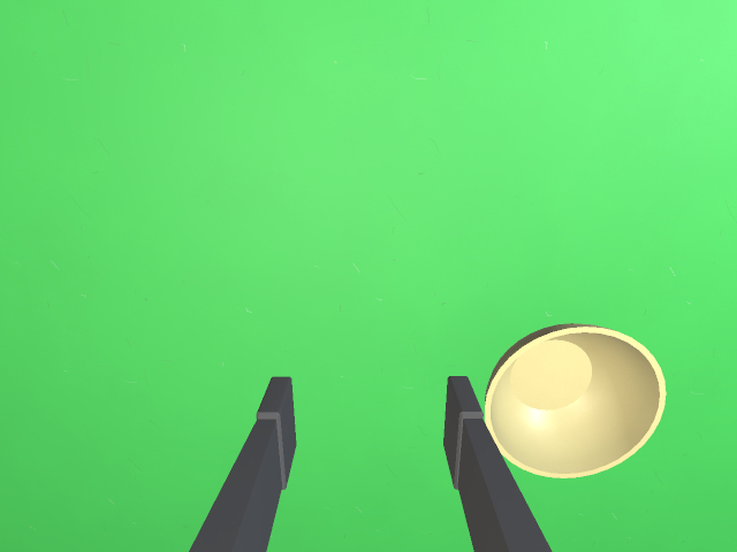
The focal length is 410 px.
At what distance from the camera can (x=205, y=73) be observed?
0.201 metres

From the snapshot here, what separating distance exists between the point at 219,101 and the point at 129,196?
0.071 m

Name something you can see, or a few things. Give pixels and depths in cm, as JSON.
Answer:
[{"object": "bowl", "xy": [574, 400], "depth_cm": 24.5}]

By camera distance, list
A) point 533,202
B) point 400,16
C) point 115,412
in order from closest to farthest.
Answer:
point 400,16 < point 533,202 < point 115,412

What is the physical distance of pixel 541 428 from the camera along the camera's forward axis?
24.3 centimetres

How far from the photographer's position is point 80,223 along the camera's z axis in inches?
8.88

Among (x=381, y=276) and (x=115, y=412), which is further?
(x=115, y=412)

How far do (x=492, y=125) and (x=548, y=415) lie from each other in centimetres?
17.1

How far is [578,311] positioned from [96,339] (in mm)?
284

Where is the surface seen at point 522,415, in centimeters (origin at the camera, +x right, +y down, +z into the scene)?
(9.1, 8.3, 24.4)

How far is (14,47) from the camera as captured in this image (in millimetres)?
200

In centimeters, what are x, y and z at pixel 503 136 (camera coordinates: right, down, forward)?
(6.8, -7.0, 20.5)

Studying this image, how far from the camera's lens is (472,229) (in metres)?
0.220

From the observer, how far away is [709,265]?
0.726 ft

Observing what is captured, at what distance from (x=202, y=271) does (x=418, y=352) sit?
0.133 metres

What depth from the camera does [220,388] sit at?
0.255 m

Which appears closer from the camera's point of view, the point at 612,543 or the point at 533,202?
the point at 533,202

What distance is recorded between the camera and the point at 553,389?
243 mm
